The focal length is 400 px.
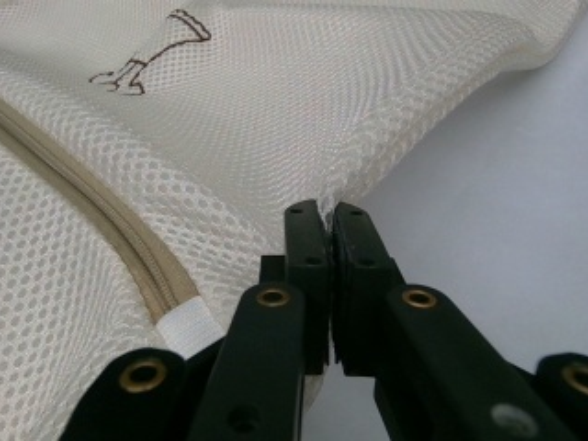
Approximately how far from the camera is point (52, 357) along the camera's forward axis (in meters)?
0.13

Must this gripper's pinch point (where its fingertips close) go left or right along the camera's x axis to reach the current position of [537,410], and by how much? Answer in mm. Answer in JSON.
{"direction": "right", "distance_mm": 22}

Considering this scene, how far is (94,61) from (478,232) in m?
0.26

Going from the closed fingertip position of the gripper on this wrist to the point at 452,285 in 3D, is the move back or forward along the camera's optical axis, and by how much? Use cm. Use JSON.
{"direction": "forward", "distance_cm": 4.2}

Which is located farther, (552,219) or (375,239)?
(552,219)

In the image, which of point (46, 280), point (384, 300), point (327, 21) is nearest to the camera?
point (384, 300)

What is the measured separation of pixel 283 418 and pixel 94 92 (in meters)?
0.24

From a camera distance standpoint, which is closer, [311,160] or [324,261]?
[324,261]

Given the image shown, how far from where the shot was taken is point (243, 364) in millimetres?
57

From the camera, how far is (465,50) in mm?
175

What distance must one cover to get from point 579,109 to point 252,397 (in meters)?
0.23

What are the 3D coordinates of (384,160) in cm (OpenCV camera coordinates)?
(3.2, -2.1, 14.1)

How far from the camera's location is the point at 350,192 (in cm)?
13.3

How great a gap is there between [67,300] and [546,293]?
6.98 inches

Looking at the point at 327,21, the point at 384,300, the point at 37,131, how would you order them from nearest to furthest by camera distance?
1. the point at 384,300
2. the point at 37,131
3. the point at 327,21

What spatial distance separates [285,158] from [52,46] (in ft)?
0.69

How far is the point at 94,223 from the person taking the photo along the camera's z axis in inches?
6.11

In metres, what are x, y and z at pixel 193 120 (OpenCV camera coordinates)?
(-0.054, -0.054, 0.213)

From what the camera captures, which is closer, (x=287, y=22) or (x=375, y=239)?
(x=375, y=239)

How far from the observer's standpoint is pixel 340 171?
13.6cm

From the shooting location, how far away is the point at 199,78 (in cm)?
23.5

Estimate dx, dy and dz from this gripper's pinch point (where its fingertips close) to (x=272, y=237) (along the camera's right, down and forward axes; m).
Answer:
(-0.014, -0.001, 0.019)

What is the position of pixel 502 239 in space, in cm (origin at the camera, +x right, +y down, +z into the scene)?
(8.5, 0.8, 16.4)

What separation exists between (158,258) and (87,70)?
195mm

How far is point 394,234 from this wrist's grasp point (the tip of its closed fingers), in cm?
6.6

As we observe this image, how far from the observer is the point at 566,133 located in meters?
0.19

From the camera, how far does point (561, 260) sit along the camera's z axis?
0.16m
